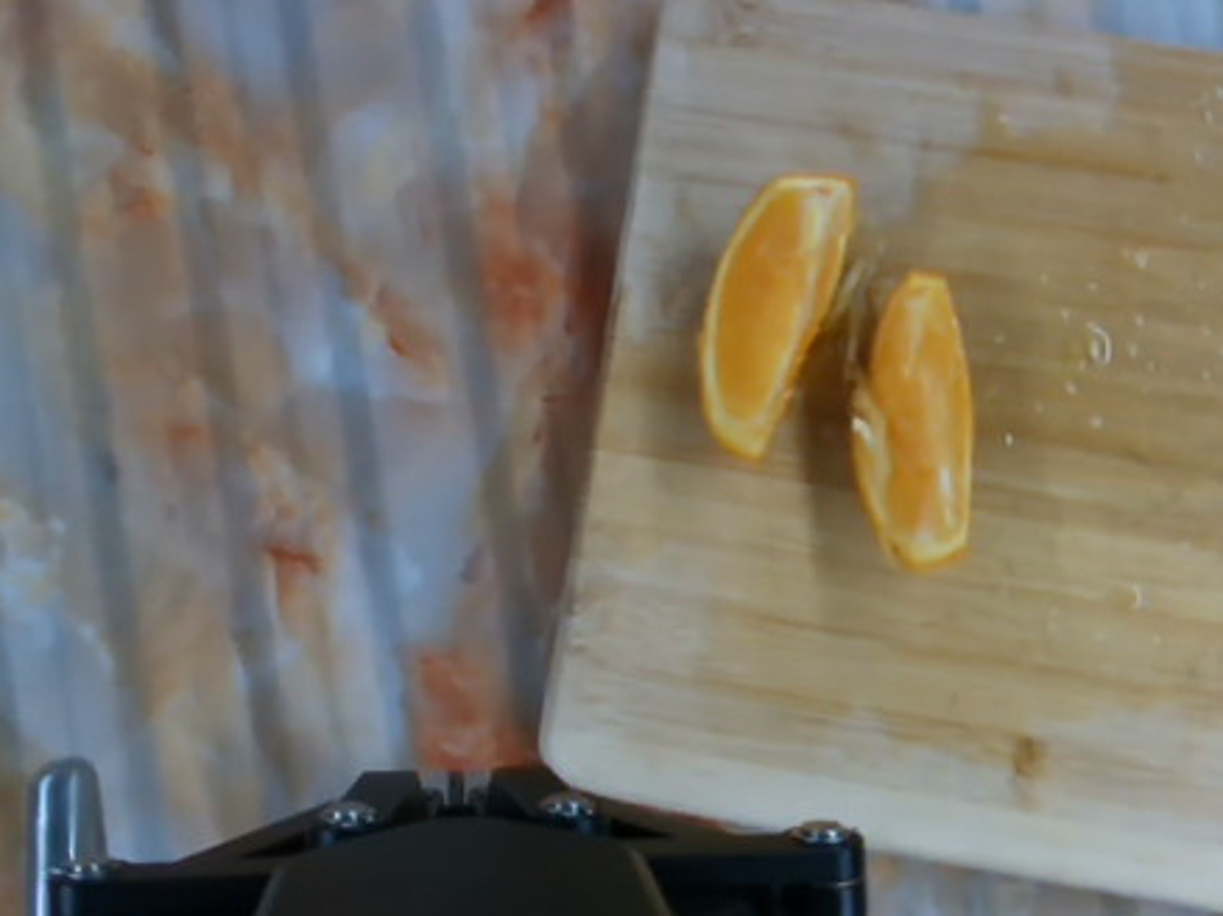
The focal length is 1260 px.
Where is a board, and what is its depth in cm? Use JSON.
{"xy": [1056, 710], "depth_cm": 35.4}
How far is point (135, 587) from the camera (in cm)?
38.7
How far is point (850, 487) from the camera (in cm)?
35.9
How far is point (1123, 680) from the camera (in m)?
0.35
